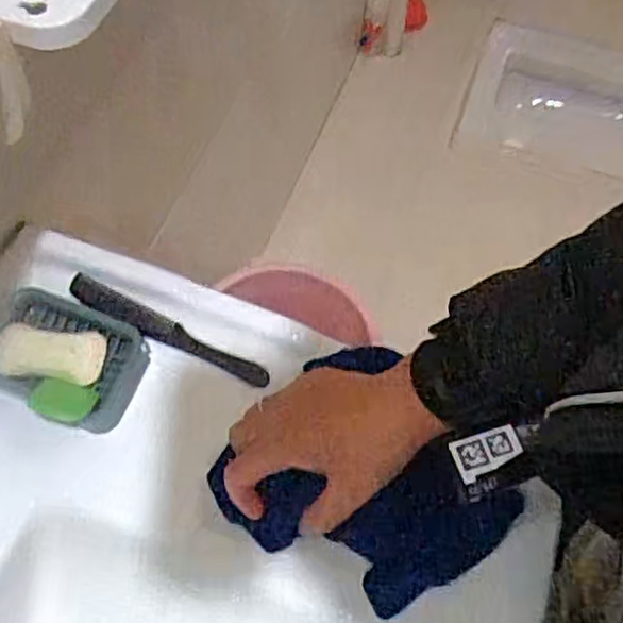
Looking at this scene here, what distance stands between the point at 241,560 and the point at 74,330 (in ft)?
0.694

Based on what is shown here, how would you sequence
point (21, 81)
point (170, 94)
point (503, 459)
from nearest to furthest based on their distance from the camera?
point (21, 81)
point (503, 459)
point (170, 94)

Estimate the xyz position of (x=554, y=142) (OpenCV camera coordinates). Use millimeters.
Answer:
(658, -459, 1969)

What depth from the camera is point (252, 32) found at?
1.511 metres

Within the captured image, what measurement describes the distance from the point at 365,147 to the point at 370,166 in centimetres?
5.8

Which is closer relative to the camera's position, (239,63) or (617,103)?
(239,63)

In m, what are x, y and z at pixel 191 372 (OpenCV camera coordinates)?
(-0.093, 0.047, 0.564)

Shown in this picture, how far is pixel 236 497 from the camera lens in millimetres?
492

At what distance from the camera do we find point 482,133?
193.4 centimetres

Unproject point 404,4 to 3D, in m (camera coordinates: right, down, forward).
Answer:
(0.245, -0.803, 1.834)

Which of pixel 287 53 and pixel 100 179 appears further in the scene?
pixel 287 53

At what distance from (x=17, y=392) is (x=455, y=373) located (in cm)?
32.5

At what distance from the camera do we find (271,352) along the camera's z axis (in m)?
0.558

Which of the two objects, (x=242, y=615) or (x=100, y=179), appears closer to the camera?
(x=242, y=615)

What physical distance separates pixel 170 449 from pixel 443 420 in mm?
209

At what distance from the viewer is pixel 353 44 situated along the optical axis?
171.7 centimetres

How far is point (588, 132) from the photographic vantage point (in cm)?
192.0

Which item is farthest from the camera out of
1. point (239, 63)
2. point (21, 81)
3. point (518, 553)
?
point (239, 63)

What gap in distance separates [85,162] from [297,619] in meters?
1.093

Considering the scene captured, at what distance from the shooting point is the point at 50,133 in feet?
3.848

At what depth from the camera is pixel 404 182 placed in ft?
6.829

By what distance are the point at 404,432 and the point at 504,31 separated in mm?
1754

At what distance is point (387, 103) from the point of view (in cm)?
191.1
